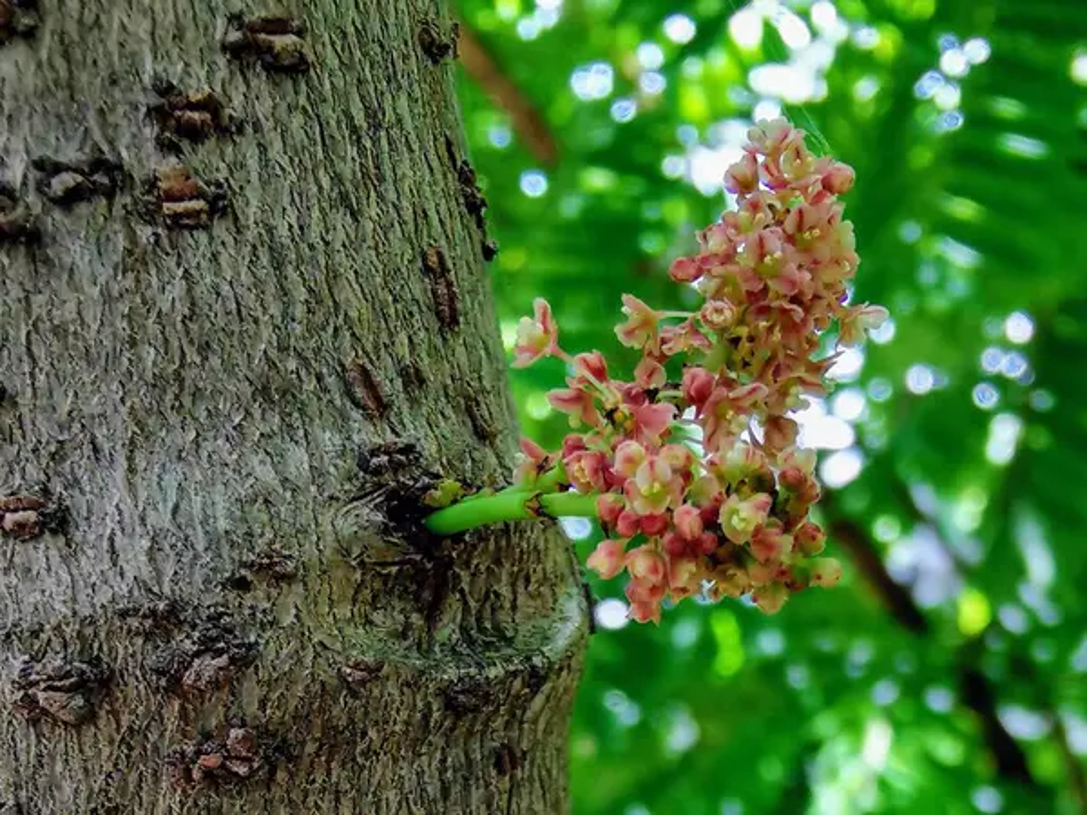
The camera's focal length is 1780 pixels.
The camera is separated from the knot on trunk at (205, 656) by 21 centimetres.
From where the picture was taken, the green stem at (509, 509) is about 20 centimetres away.
The pink flower at (535, 335) sits 21 centimetres from the camera.
Between the green stem at (509, 509) and pixel (435, 69), the distance is 7 centimetres.
Of pixel (734, 542) and pixel (323, 44), the shallower in depth is pixel (734, 542).
